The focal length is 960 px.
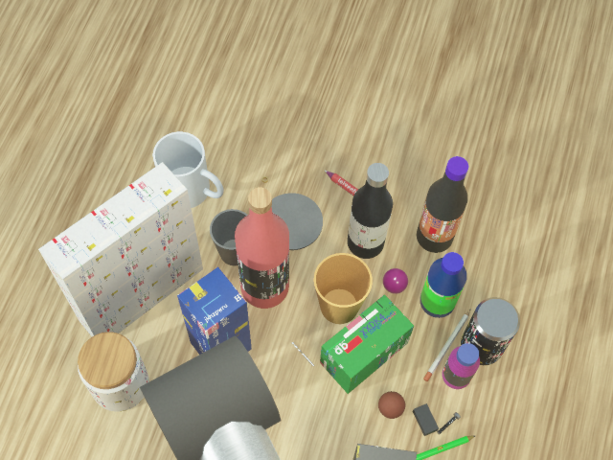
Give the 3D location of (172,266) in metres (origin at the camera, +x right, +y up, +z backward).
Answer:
(-0.198, -0.055, -1.428)

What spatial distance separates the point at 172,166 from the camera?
5.177 feet

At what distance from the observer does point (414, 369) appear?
57.32 inches

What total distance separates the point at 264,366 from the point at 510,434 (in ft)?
1.232

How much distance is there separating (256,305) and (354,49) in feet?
1.684

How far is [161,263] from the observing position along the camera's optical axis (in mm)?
1390

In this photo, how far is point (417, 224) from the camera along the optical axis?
1.560 meters

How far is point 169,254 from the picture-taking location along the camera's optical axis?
1.386 meters

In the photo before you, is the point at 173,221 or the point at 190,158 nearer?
the point at 173,221

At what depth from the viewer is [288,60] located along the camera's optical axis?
1692 millimetres

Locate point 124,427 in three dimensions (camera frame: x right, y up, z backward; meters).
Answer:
(-0.267, -0.289, -1.410)

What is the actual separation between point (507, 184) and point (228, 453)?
80.7cm

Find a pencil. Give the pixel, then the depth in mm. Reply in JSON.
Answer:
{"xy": [446, 346], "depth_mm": 1464}

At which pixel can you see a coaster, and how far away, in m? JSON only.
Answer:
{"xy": [299, 218], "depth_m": 1.556}

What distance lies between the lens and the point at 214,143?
1.618 meters

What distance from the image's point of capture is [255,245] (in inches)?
51.51

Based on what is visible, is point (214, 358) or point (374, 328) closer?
point (214, 358)

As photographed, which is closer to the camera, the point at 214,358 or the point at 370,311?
the point at 214,358

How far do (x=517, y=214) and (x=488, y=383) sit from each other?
293mm
